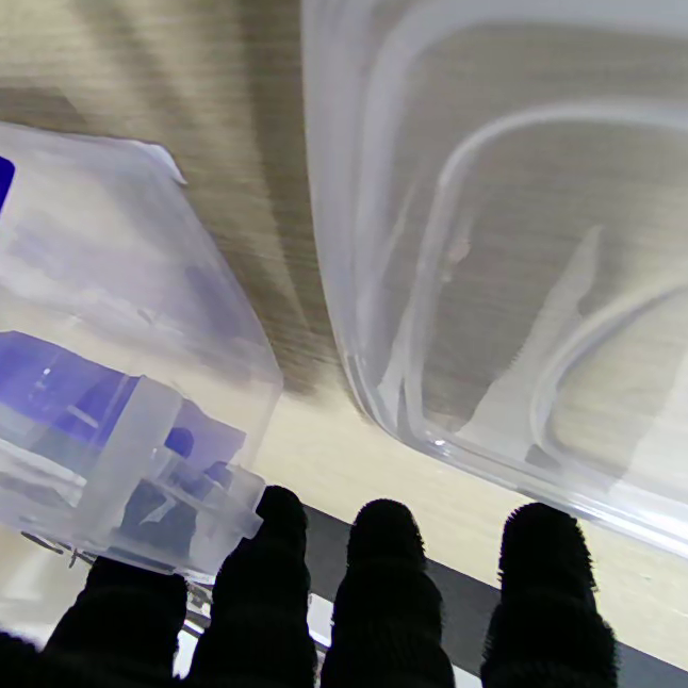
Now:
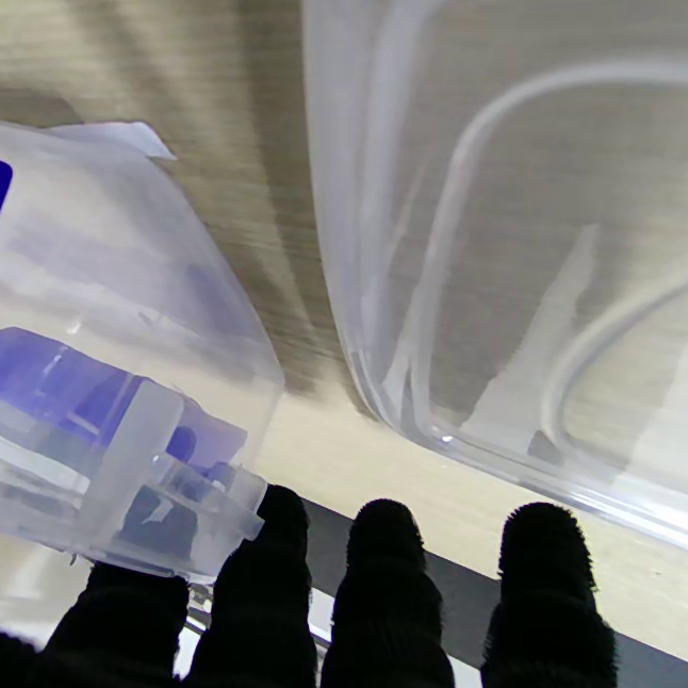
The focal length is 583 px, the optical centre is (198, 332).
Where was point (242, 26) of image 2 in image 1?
[248, 53]
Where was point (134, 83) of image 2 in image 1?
[146, 102]
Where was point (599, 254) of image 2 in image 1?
[582, 269]
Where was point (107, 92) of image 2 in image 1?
[119, 109]
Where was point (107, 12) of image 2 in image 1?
[120, 36]
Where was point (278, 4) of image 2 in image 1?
[282, 35]
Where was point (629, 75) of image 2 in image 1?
[606, 107]
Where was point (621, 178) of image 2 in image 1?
[601, 200]
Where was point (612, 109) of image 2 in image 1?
[591, 137]
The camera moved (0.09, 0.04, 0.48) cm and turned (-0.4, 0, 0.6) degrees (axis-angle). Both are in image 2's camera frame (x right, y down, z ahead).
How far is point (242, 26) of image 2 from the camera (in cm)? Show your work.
In image 1: (248, 53)
Lens distortion: small
Corrected for the turn = (248, 53) rotated by (0.4, 0, -0.6) degrees = (245, 47)
Disparity in y = 47 - 26 = 21 px
Pixels from centre = 47 - 332 = -285 px
Depth = (focal length * move down - pixels from centre * move ahead) / disparity = (583 * 0.04 - (-285) * 0.48) / 21 = (23.32 - (-136.8)) / 21 = 160.12 / 21 = 7.6 cm
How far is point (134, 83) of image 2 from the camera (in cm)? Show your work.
In image 1: (146, 102)
Lens distortion: small
Corrected for the turn = (146, 102) rotated by (0.4, 0, -0.6) degrees = (143, 98)
Disparity in y = 98 - 83 = 15 px
Pixels from centre = 98 - 332 = -234 px
Depth = (focal length * move down - pixels from centre * move ahead) / disparity = (583 * 0.04 - (-234) * 0.48) / 15 = (23.32 - (-112.32)) / 15 = 135.64 / 15 = 9.0 cm
